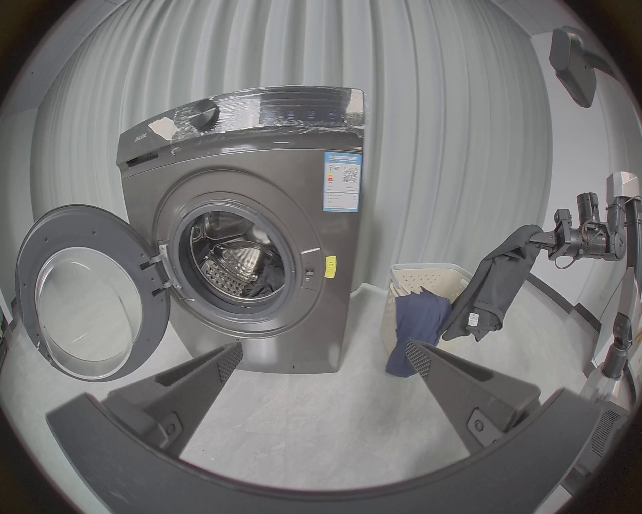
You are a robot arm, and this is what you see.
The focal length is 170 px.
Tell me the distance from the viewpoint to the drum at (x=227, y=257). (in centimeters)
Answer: approx. 69.7 cm
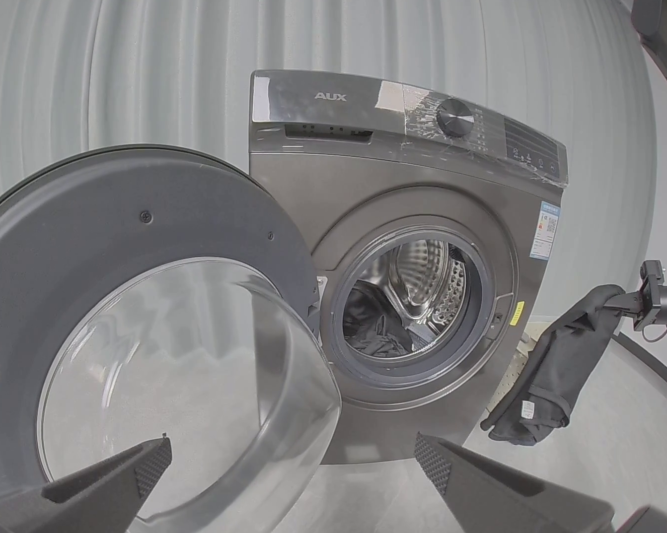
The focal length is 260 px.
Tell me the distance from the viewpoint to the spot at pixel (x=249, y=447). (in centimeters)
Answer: approx. 28.8 cm
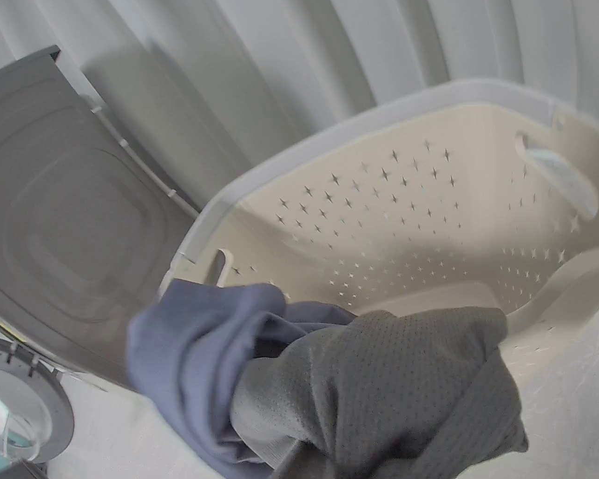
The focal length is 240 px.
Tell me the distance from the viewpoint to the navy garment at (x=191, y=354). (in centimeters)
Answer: approx. 12.9 cm
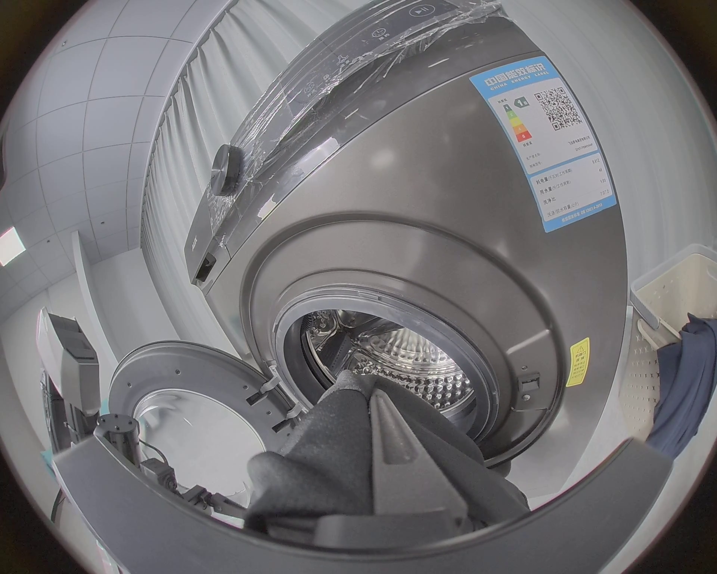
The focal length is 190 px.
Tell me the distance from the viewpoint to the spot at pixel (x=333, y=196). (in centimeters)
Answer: approx. 14.3 cm
